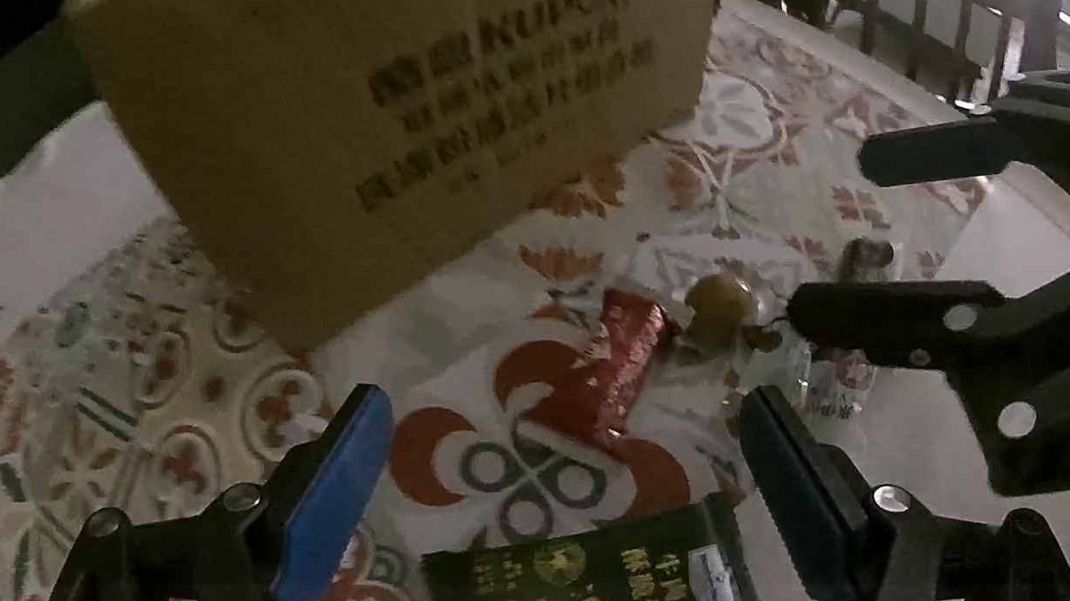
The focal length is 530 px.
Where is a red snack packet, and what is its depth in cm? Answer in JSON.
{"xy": [582, 414], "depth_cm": 15.4}
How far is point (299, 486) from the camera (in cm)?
7.5
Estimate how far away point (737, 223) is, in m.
0.219
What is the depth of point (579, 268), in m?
0.208
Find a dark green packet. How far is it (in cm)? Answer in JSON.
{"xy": [645, 598], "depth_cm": 12.1}
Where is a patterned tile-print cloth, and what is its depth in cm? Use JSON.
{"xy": [139, 395], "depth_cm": 17.6}
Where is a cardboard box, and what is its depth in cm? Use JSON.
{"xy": [355, 54], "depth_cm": 12.8}
